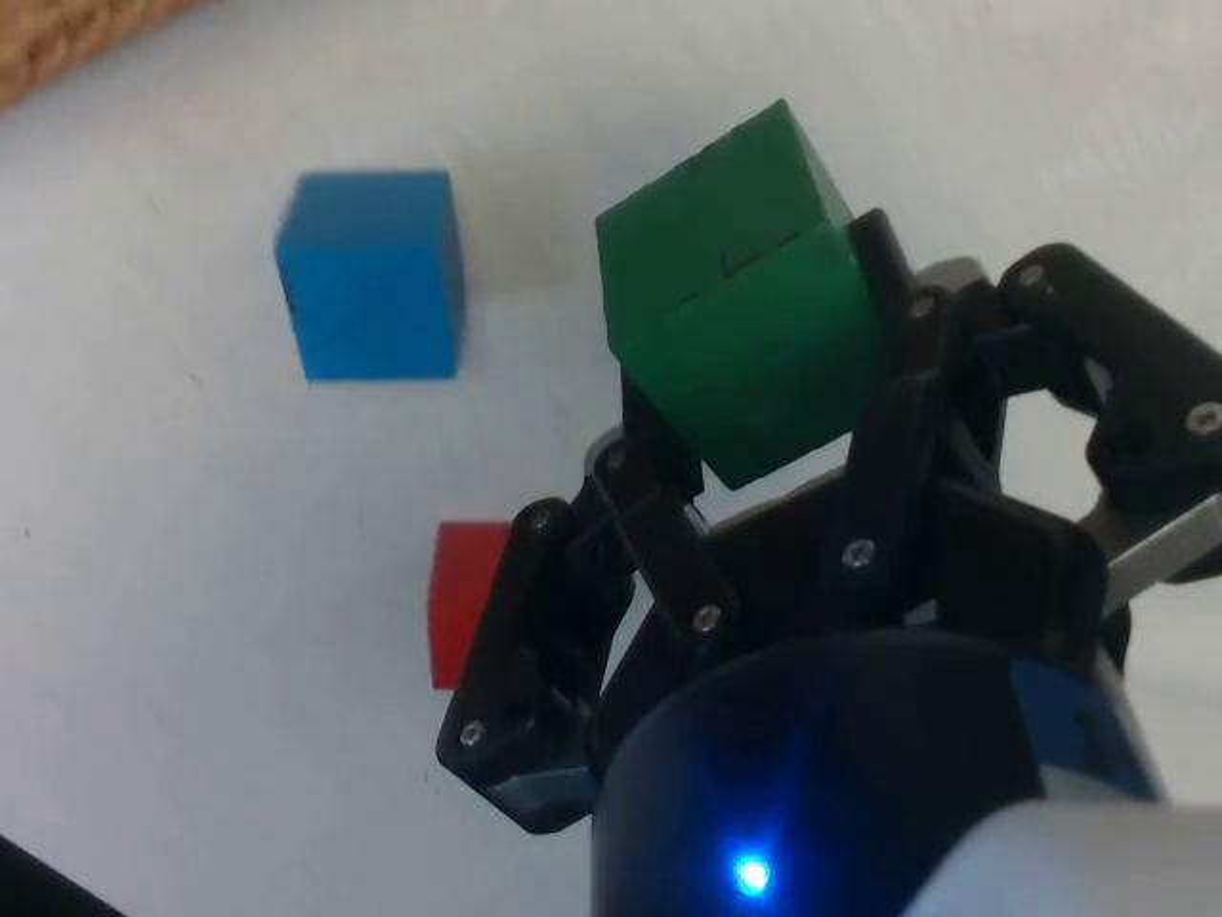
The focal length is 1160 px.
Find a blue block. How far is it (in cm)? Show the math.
Pixel: (367, 243)
Edges: (366, 174), (373, 379)
Apparent size = √((373 - 366)² + (379 - 174)²) = 205 px
Physical size ≈ 6.7 cm
Distance = focal length · physical size / apparent size = 1160 · 6.7 / 205 = 37.9 cm
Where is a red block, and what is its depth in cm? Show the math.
Pixel: (464, 562)
Edges: (431, 663), (476, 523)
Apparent size = √((476 - 431)² + (663 - 523)²) = 147 px
Physical size ≈ 6.0 cm
Distance = focal length · physical size / apparent size = 1160 · 6.0 / 147 = 47.3 cm
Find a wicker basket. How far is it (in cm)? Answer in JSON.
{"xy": [48, 37], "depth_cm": 29.5}
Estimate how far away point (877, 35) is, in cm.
36.0
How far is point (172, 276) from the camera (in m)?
0.408
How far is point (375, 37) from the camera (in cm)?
35.7
